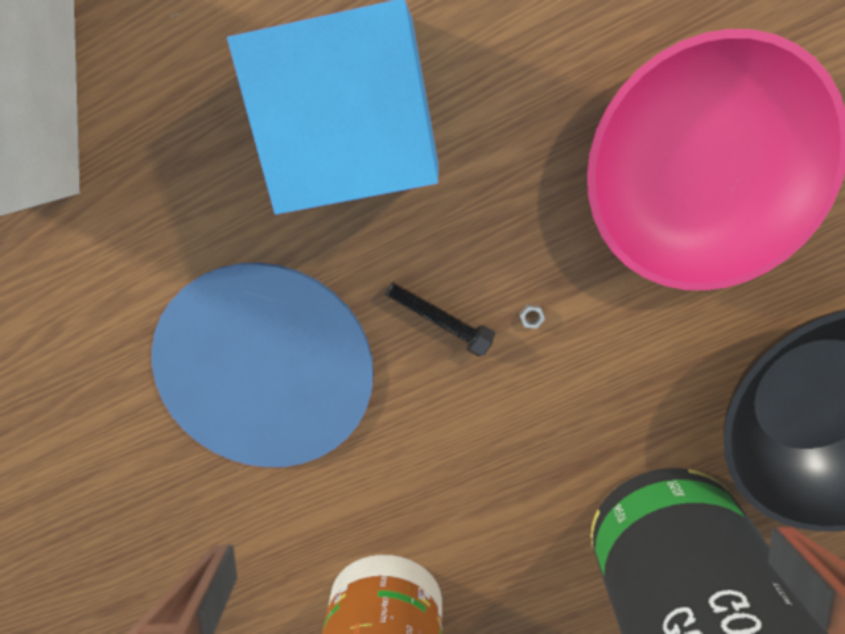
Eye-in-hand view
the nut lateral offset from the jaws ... 3.7 centimetres right
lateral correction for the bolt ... 0.5 centimetres left
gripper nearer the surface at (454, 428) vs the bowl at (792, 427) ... the surface at (454, 428)
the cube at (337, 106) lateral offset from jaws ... 4.2 centimetres left
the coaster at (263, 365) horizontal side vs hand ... left
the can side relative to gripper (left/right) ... right
